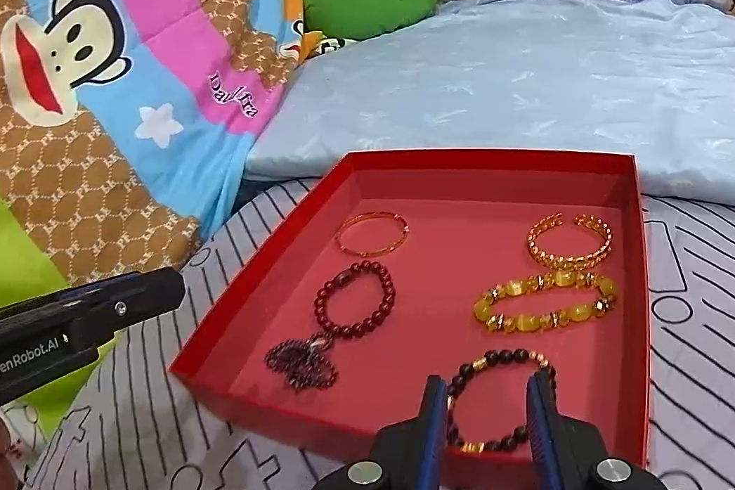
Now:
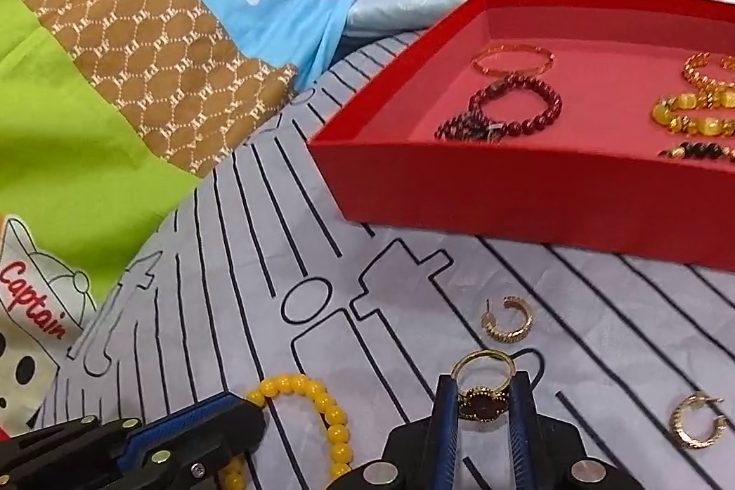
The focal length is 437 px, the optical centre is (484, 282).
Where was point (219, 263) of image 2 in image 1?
[130, 434]
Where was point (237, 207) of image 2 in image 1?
[142, 383]
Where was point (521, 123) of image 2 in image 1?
[351, 326]
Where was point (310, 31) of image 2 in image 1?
[212, 178]
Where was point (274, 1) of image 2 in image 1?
[184, 141]
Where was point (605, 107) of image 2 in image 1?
[435, 300]
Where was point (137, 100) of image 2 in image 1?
[65, 248]
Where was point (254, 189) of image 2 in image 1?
[154, 368]
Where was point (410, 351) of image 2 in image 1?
out of view
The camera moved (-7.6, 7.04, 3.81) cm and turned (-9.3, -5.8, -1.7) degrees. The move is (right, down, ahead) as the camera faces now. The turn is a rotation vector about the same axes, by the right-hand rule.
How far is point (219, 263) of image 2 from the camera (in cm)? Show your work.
Match in image 1: (130, 434)
Lens distortion: too large to triangulate
Depth by eye ≈ 21.3 cm
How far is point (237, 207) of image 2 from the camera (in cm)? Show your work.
Match in image 1: (142, 383)
Lens distortion: too large to triangulate
Depth by eye ≈ 24.1 cm
